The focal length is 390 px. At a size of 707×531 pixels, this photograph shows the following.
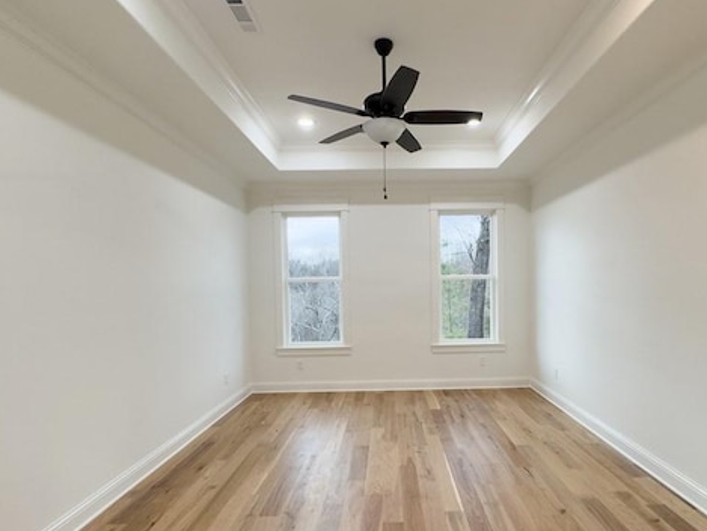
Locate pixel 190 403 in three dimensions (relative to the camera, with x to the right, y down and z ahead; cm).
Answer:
(-140, 123, 348)

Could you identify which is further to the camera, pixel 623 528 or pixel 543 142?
pixel 543 142

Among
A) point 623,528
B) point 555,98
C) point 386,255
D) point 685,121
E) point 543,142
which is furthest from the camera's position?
point 386,255

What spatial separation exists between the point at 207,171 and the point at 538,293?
12.8 feet

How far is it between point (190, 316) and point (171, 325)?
0.33 metres

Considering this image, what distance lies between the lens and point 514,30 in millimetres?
2490

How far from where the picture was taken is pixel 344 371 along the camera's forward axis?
4904 millimetres

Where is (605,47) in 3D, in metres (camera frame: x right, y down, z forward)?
(1.44, -1.22, 2.14)

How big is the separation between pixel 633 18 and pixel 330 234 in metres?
3.77

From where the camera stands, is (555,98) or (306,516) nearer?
(306,516)

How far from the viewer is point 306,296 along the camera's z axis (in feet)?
17.0

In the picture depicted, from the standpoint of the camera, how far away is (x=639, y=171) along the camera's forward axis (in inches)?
102

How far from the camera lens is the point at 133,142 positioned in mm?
2932

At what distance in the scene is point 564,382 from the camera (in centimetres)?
372

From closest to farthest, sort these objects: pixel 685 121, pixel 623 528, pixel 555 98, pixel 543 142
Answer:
pixel 623 528
pixel 685 121
pixel 555 98
pixel 543 142

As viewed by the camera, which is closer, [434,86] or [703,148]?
[703,148]

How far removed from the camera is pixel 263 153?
13.1ft

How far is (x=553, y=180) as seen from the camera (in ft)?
13.5

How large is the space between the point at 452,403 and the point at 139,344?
3050 millimetres

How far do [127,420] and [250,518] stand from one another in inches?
43.4

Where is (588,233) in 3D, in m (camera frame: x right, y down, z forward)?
(2.15, -0.29, 3.31)

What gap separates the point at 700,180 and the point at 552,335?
2381mm

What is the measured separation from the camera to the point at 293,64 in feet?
9.72
